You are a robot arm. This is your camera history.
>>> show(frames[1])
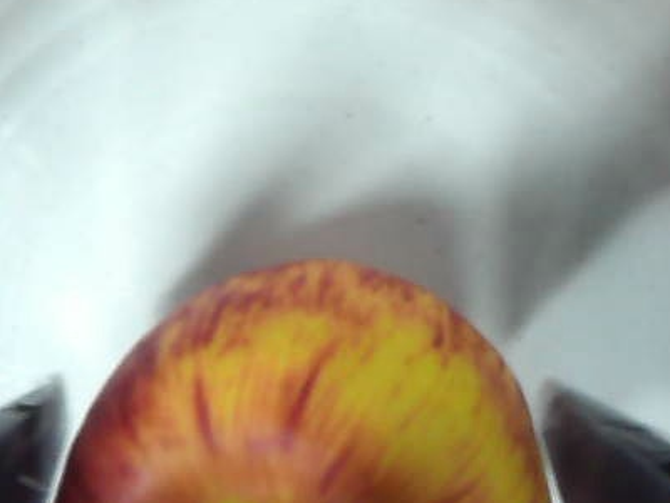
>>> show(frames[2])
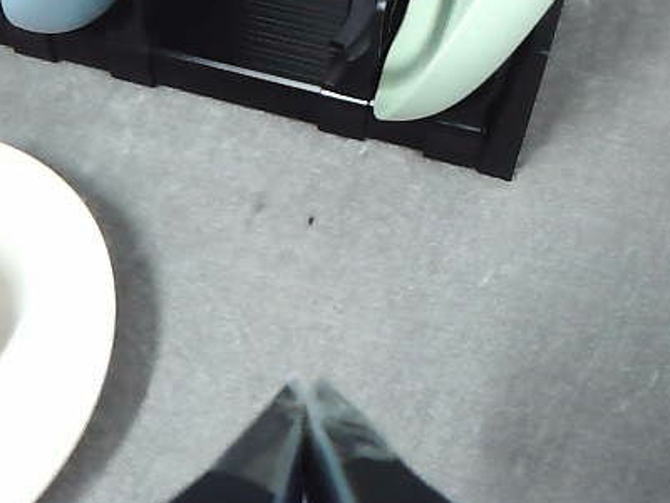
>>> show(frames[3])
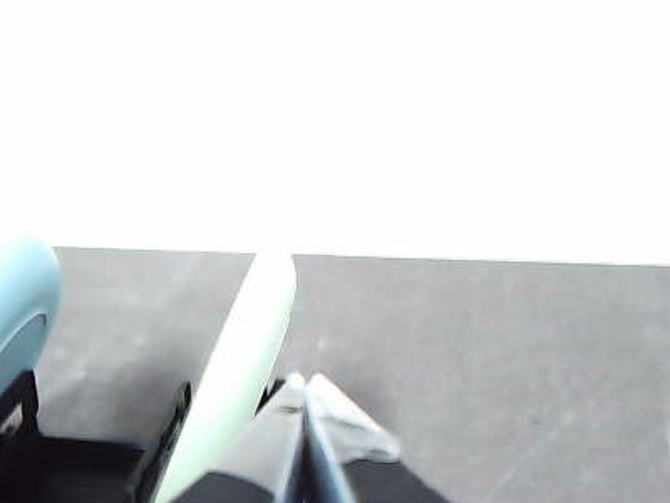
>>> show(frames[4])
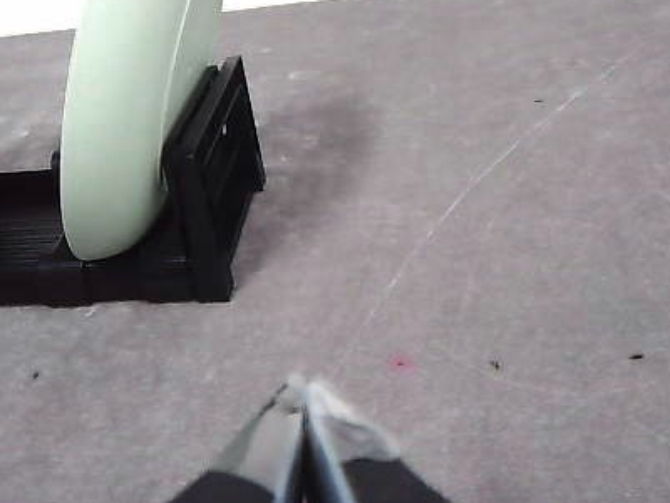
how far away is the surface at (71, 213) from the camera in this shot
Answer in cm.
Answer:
29.9 centimeters
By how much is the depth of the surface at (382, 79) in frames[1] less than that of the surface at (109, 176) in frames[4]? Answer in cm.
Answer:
15.5 centimeters
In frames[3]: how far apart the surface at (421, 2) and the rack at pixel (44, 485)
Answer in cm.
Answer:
54.1 centimeters
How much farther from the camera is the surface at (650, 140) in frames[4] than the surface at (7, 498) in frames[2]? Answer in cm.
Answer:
17.5 centimeters
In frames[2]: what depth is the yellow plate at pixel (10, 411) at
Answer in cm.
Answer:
28.6 centimeters
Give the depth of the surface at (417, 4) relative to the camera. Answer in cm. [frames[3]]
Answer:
73.9 centimeters
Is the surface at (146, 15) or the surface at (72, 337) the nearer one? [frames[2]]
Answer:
the surface at (72, 337)
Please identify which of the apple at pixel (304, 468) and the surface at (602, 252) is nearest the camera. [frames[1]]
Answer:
the apple at pixel (304, 468)
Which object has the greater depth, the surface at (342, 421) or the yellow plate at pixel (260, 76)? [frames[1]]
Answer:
the yellow plate at pixel (260, 76)
